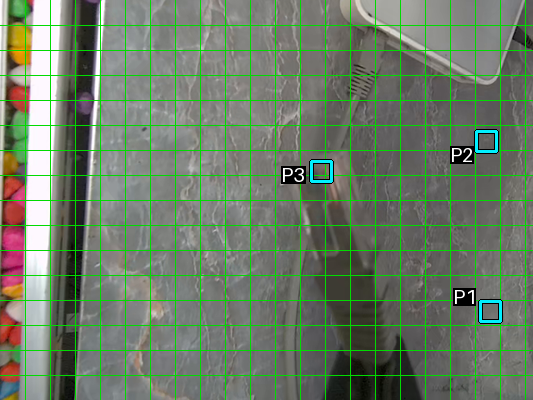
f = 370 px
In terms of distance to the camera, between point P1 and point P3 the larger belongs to point P1.
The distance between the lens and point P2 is 0.23m.
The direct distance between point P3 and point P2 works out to 0.21m.
